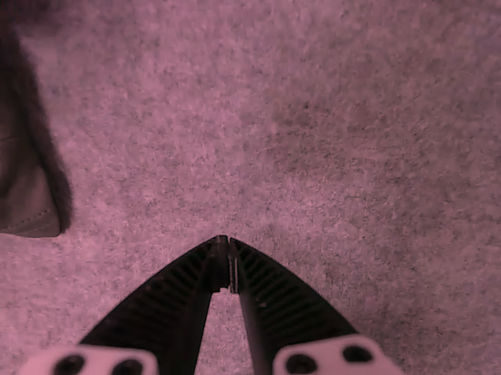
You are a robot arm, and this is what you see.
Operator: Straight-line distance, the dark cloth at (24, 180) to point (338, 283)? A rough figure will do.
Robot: 0.15 metres.
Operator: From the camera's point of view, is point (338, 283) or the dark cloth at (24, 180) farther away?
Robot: Point (338, 283).
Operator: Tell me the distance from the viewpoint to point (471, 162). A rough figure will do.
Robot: 0.15 metres.
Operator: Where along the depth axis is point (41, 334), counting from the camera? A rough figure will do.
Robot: 0.19 metres.
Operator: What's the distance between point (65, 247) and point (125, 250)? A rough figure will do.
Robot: 0.03 metres.
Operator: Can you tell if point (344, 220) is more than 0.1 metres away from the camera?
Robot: Yes.
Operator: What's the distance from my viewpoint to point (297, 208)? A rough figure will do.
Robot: 0.16 metres.
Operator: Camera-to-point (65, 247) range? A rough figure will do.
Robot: 0.17 metres.
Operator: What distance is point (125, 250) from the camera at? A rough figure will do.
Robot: 0.17 metres.
